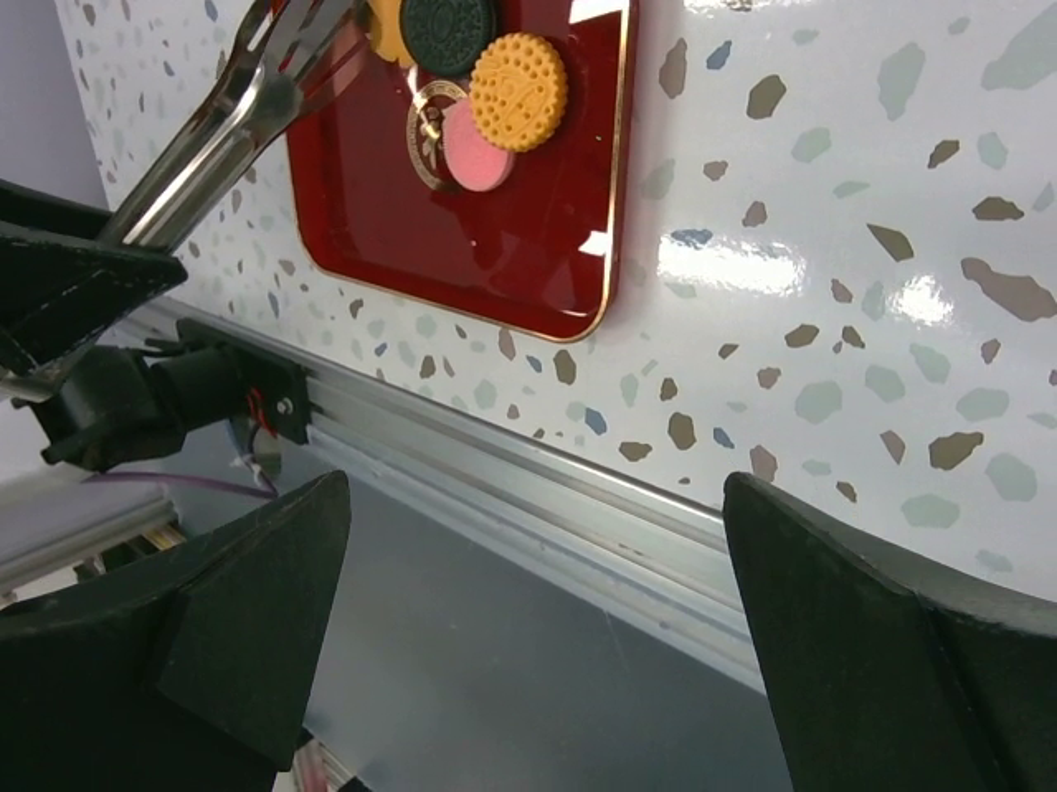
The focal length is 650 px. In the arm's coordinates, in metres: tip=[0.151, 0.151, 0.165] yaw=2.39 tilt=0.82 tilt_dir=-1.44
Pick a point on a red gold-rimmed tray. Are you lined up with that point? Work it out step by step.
Red gold-rimmed tray: at (497, 248)
Going straight down, the gripper lands at: (786, 335)
Offset right in the picture ≈ -0.153 m
Offset up in the picture ≈ 0.020 m
Picture right, in the arm's axes = (cos(yaw), sin(yaw)) = (cos(2.39), sin(2.39)) = (-0.731, 0.683)
Picture up, in the arm's axes = (-sin(yaw), cos(yaw)) = (-0.683, -0.731)
Move = offset right × picture right + offset up × picture up = -0.153 × (-0.731, 0.683) + 0.020 × (-0.683, -0.731) = (0.098, -0.119) m
New position = tip + move = (0.151, 0.151) + (0.098, -0.119) = (0.249, 0.032) m
Distance to move = √(0.098² + (-0.119)²) = 0.154 m
Lined up (within 0.02 m)? 0.154 ≥ 0.02, so no
